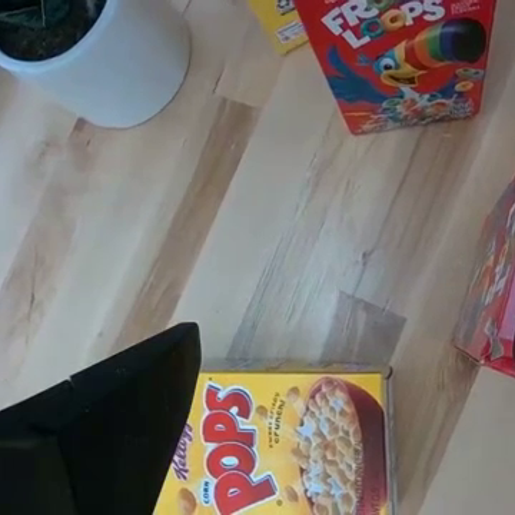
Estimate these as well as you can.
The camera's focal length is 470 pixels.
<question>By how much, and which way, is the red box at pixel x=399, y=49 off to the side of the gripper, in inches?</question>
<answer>right by 1.0 in</answer>
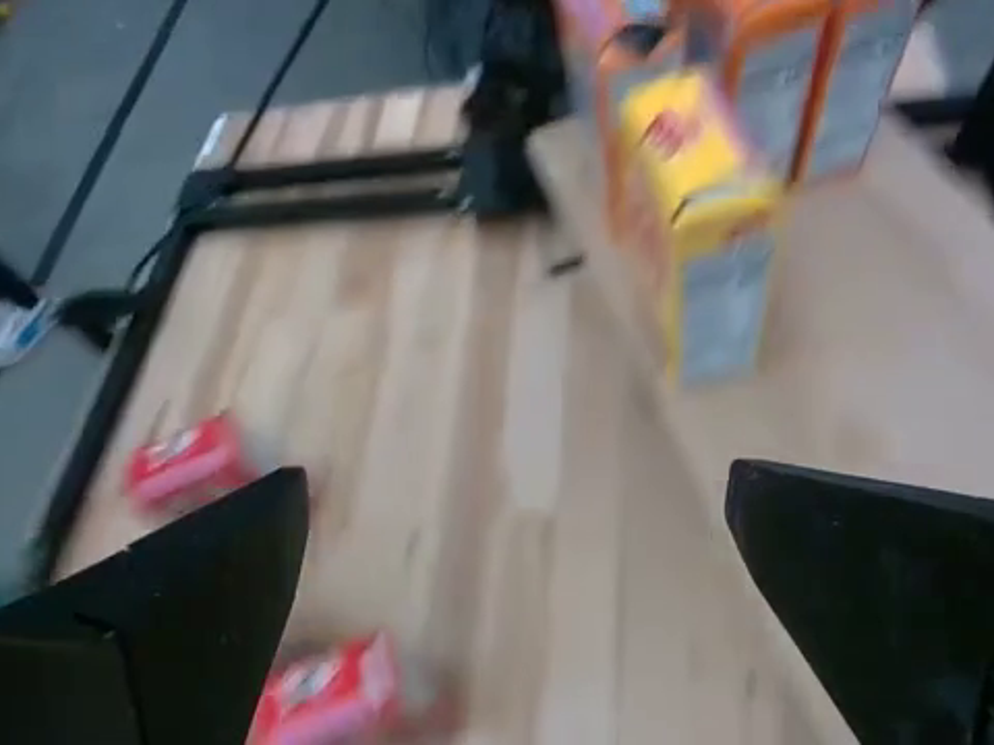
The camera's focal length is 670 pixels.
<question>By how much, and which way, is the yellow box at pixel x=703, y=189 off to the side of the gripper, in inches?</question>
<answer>right by 3.2 in</answer>
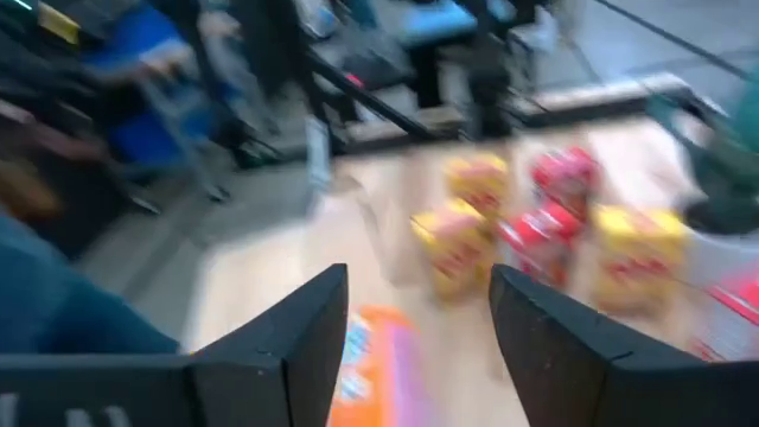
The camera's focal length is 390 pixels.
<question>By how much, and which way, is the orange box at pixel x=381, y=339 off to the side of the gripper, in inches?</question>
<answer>left by 0.5 in</answer>
